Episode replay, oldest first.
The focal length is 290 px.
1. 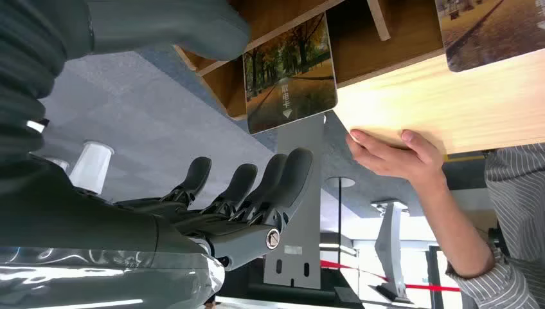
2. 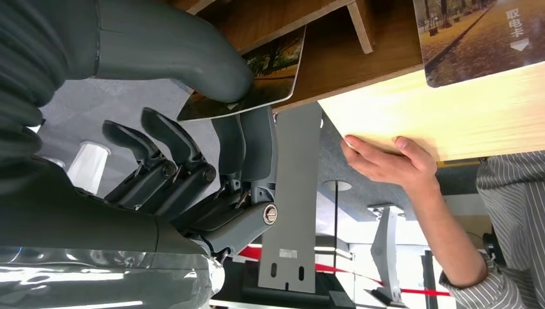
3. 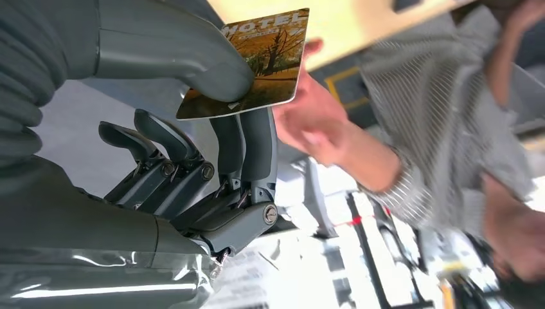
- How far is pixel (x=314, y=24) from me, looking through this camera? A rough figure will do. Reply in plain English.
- Estimated at 442 mm.
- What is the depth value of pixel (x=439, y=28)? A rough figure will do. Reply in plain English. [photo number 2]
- I'd say 90 mm.
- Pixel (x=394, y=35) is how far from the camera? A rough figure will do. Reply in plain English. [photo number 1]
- I'd say 106 mm.
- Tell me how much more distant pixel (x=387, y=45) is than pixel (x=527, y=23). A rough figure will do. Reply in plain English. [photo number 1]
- Estimated 29 mm.
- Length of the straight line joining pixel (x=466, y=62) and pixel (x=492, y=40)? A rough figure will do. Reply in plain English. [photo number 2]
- About 9 mm apart.
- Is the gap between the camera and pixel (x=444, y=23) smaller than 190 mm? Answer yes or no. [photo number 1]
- yes
